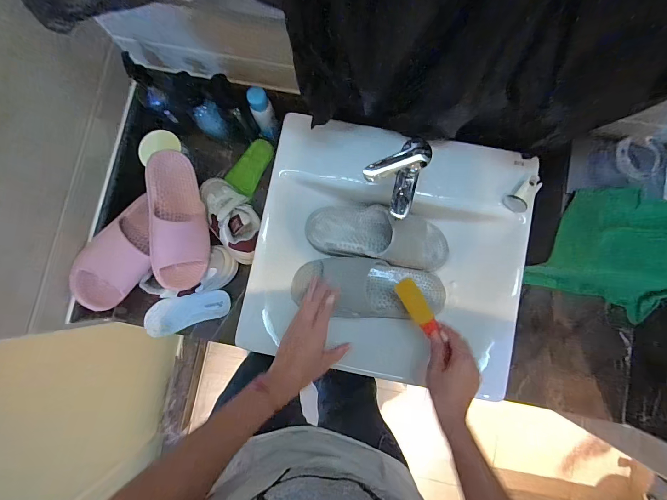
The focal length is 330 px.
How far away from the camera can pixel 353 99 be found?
48.3cm

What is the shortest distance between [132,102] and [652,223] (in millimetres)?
959

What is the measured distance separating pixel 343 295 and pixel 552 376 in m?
0.447

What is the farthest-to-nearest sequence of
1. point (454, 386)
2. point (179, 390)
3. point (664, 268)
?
1. point (179, 390)
2. point (664, 268)
3. point (454, 386)

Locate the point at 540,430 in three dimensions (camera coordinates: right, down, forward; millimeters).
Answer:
(802, 699, 1286)

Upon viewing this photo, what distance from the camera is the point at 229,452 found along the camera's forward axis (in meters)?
0.373

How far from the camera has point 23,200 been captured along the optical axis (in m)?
0.457

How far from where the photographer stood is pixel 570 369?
25.58 inches

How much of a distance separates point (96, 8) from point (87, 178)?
318mm

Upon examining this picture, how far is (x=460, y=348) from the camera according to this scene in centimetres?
46.9

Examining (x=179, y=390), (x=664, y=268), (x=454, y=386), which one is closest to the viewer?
(x=454, y=386)

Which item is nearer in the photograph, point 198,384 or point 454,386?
point 454,386

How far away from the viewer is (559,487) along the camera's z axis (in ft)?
3.850

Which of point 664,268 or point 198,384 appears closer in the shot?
point 664,268

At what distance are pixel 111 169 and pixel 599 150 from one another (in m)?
0.815

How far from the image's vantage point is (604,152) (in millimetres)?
512

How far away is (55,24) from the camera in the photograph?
0.315 m

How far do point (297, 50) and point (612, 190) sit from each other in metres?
0.544

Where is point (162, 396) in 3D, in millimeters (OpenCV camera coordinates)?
(-577, 495, 1121)

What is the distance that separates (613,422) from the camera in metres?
0.632

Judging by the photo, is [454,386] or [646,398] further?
[646,398]

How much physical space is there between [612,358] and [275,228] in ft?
2.293

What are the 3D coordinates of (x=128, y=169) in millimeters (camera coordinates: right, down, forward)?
(-389, -154, 630)
